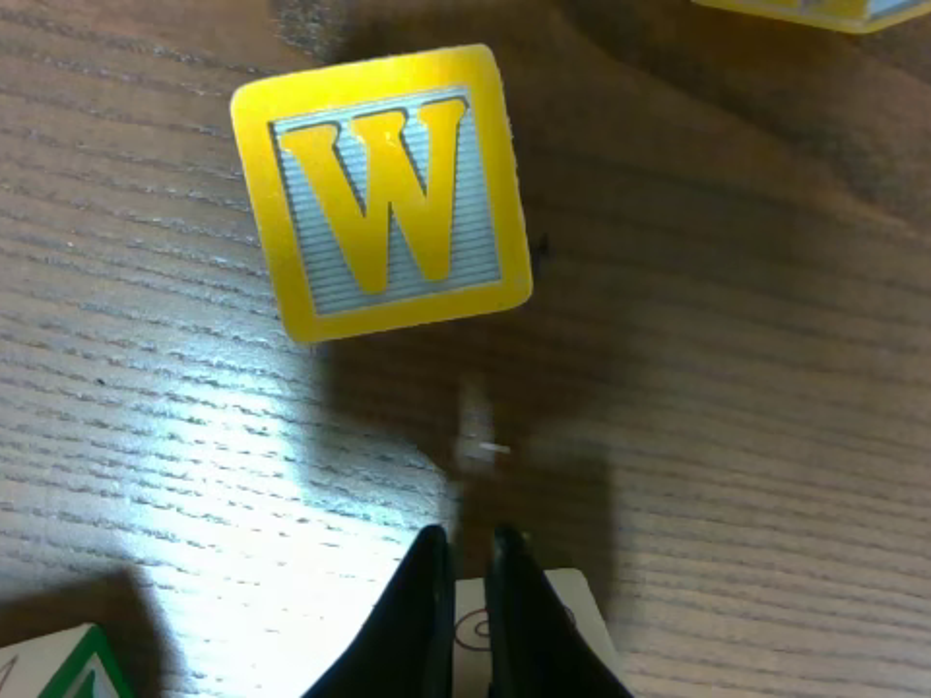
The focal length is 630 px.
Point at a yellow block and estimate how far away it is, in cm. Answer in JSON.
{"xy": [375, 136], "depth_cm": 6.9}
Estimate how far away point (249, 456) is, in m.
0.110
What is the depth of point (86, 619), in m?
0.116
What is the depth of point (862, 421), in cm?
11.4
